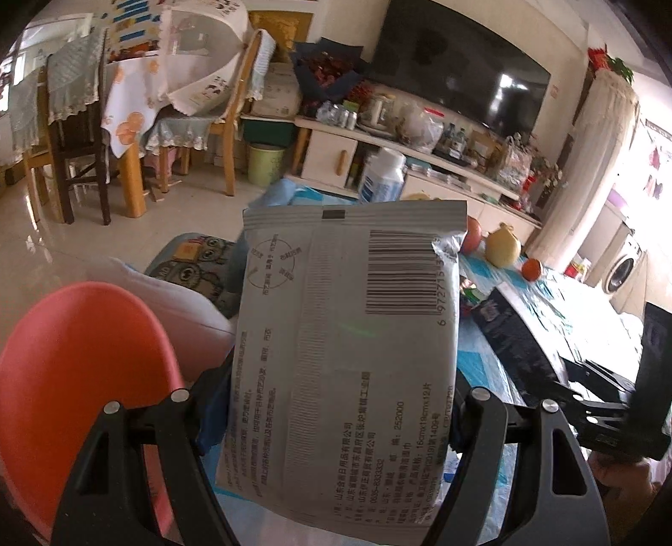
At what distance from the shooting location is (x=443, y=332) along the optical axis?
7.9 centimetres

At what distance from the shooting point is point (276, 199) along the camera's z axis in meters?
0.404

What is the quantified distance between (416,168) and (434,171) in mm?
121

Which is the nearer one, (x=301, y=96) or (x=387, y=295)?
(x=387, y=295)

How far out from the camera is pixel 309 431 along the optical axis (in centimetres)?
7.4

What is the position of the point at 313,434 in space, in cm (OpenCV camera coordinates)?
(-0.7, 5.3, 7.4)

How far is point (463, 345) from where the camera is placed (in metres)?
0.282

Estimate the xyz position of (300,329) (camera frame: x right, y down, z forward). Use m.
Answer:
(-0.012, 0.019, 0.086)

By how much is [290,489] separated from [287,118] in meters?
1.494

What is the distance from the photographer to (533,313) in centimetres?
37.6

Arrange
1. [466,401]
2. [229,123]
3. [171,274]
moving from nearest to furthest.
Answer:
[466,401], [171,274], [229,123]

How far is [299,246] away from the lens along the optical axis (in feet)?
0.323

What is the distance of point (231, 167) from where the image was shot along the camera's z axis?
3.971 feet

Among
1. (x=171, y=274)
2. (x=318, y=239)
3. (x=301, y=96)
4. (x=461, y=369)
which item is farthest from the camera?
(x=301, y=96)

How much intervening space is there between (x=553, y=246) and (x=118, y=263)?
2210mm

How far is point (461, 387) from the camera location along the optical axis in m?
0.078

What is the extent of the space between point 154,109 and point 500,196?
1.999 m

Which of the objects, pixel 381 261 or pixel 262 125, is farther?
pixel 262 125

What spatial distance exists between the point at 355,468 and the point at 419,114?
1455 mm

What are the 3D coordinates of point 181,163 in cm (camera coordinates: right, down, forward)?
(-99.8, -71.6, 137.0)

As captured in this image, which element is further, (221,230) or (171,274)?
(221,230)

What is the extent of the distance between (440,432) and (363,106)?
154.4 cm

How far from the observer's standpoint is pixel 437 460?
6.4 centimetres
